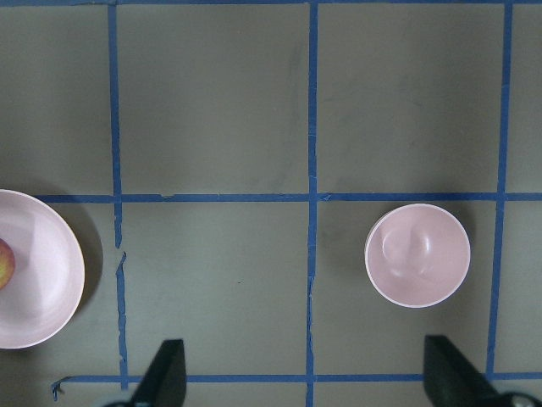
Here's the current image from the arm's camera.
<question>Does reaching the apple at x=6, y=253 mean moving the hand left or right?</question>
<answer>The apple at x=6, y=253? left.</answer>
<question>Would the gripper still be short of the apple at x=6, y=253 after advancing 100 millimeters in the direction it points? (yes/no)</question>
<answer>yes</answer>
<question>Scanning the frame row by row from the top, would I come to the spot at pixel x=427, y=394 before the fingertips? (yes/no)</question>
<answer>No.</answer>
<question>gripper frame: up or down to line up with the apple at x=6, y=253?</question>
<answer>Move down.</answer>
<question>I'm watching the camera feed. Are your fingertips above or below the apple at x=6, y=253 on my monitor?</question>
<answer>The fingertips appear below the apple at x=6, y=253 in the image.</answer>
